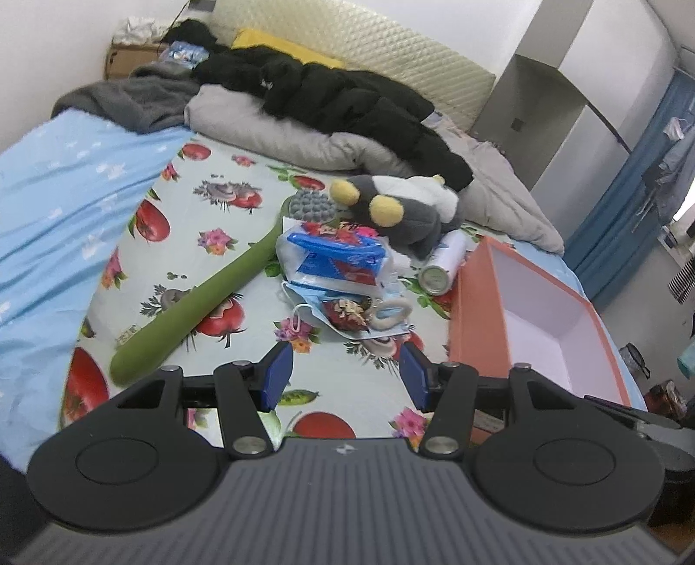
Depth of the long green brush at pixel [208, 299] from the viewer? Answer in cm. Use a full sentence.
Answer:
The long green brush at pixel [208, 299] has a depth from the camera of 35.0 cm.
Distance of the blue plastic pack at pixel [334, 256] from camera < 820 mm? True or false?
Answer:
true
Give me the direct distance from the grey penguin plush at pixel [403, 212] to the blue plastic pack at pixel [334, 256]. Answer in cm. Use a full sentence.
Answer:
The straight-line distance between the grey penguin plush at pixel [403, 212] and the blue plastic pack at pixel [334, 256] is 16.5 cm.
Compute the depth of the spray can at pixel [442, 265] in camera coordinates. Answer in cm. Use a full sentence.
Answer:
The estimated depth of the spray can at pixel [442, 265] from the camera is 54.7 cm.
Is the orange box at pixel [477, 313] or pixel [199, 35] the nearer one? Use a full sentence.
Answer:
Out of the orange box at pixel [477, 313] and pixel [199, 35], closest to the camera is the orange box at pixel [477, 313].
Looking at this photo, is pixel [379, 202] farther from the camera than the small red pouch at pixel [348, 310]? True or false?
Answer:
true
